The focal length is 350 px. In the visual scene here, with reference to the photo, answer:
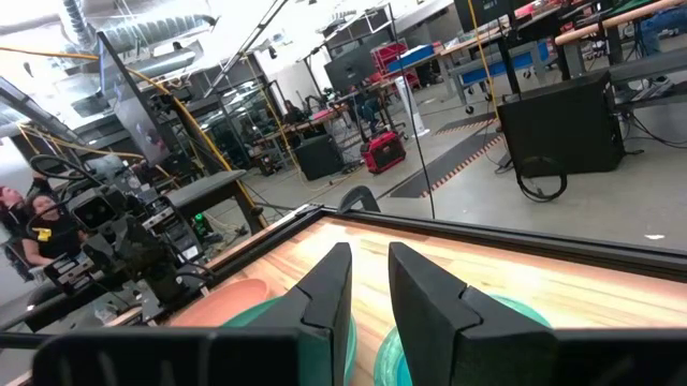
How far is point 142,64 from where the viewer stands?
4854 mm

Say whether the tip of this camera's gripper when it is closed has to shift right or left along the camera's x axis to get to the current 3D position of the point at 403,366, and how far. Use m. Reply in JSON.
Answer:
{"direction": "right", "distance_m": 0.048}

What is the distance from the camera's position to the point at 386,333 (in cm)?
37.9

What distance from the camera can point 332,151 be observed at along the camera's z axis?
15.281 feet

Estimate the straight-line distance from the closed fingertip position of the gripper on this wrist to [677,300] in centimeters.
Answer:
31.4

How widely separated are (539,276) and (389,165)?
367.7 centimetres

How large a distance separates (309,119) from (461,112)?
2188mm

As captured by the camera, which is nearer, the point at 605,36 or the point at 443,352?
the point at 443,352

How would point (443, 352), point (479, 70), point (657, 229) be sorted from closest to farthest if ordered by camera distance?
point (443, 352), point (657, 229), point (479, 70)

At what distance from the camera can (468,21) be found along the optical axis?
2.842m

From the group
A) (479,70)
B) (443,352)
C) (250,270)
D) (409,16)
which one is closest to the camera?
(443,352)

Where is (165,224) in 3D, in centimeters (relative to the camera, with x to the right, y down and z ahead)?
(-28.3, 4.7, 55.7)

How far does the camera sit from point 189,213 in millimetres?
1118

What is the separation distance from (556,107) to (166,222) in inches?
87.64

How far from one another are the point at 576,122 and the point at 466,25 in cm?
137.7

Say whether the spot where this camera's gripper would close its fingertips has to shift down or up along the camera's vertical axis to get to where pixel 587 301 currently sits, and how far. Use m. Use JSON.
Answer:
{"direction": "down", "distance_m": 0.077}

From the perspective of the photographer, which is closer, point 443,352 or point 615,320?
point 443,352

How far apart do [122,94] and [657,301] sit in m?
1.351

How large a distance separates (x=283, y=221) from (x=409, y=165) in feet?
10.062

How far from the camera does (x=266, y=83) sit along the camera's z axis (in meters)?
5.357

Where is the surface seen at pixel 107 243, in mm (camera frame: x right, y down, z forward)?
(-322, 67, 474)

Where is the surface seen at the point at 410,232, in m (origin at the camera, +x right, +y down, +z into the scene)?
(0.115, 0.061, 0.579)

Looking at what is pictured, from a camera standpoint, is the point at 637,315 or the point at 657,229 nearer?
the point at 637,315

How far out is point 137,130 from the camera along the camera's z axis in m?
1.186

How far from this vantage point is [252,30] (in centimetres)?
513.8

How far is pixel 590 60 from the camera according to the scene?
2.460 m

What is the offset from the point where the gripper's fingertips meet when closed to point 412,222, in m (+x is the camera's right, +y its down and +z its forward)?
(0.107, 0.026, 0.467)
